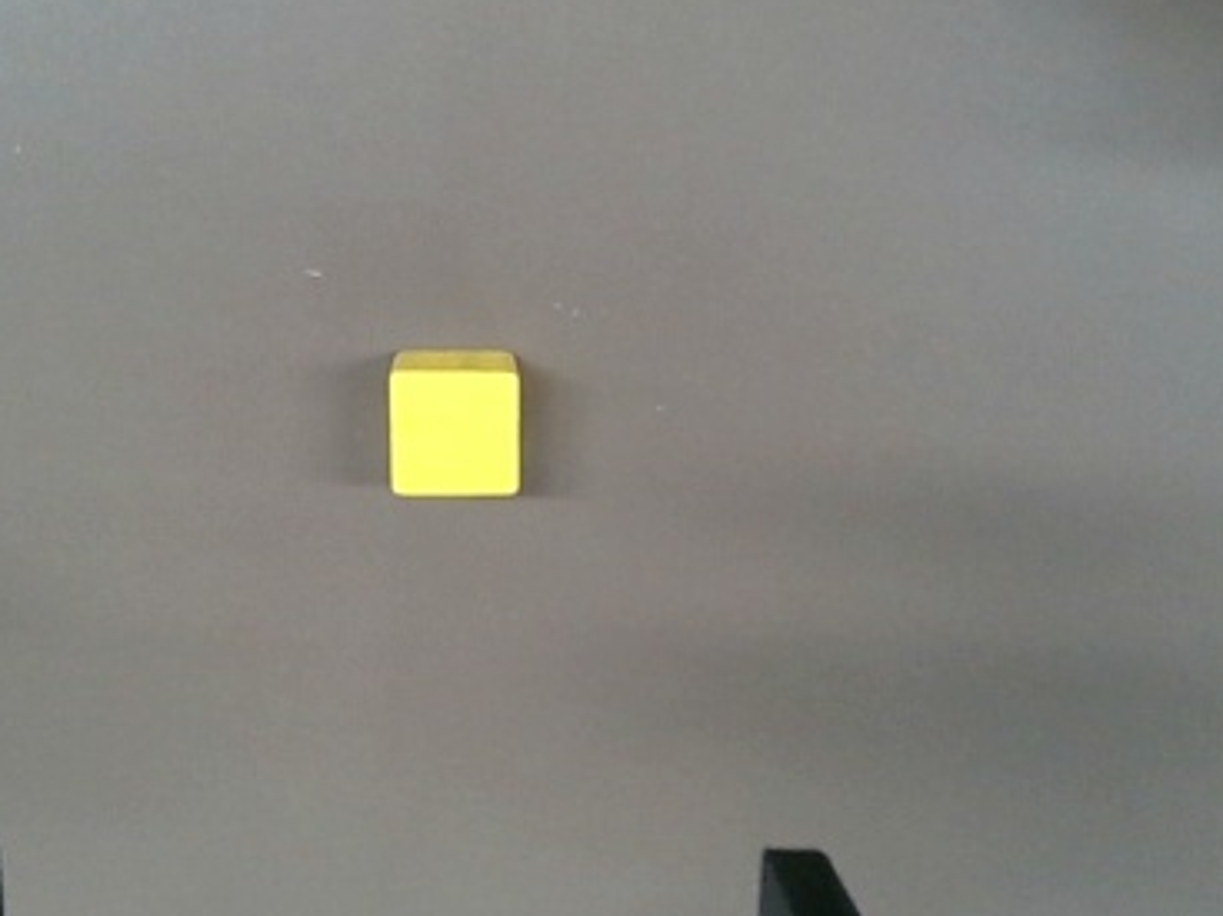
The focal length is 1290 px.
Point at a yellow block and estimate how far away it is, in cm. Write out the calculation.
Position in the image: (451, 398)
Edges: (391, 423), (518, 423)
Span in pixels = 518 - 391 = 127 px
Actual span ≈ 4.8 cm
Distance from the camera = focal length * actual span / span in pixels = 1290 * 4.8 / 127 = 48.8 cm
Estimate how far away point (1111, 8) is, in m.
0.504
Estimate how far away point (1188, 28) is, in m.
0.505
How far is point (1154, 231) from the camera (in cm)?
52.2
